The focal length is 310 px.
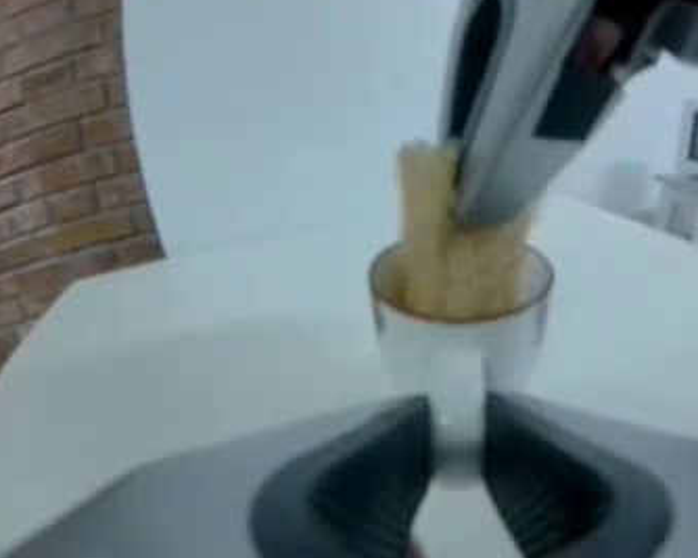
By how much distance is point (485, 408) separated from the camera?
0.096m

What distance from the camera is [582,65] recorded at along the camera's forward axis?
0.049m

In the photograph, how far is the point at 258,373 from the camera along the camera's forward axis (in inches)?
9.18

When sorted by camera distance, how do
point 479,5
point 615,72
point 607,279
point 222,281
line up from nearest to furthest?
point 615,72 < point 479,5 < point 607,279 < point 222,281

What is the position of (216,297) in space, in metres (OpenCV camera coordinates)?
(-0.139, 0.021, 0.340)

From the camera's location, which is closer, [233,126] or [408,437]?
[408,437]

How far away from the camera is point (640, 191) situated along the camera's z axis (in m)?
0.789

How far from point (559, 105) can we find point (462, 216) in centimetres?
5.1

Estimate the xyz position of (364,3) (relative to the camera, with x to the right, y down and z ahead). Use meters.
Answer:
(-0.003, -0.362, 0.334)

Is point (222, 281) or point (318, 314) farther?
point (222, 281)

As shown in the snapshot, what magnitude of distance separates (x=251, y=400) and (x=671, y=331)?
0.326 m

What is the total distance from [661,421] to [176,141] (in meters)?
0.555

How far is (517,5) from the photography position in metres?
0.055

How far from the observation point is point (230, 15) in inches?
12.77

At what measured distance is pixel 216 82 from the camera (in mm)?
363

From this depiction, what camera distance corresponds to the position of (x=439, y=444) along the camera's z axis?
0.102 meters

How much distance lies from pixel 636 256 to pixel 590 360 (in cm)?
21.2

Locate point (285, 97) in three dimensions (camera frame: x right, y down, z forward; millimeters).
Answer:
(-94, -233, 385)

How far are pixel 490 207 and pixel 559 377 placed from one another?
6.12 inches

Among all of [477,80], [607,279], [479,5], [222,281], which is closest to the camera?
[479,5]

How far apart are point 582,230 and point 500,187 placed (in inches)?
14.95

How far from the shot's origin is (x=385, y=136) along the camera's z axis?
16.88 inches
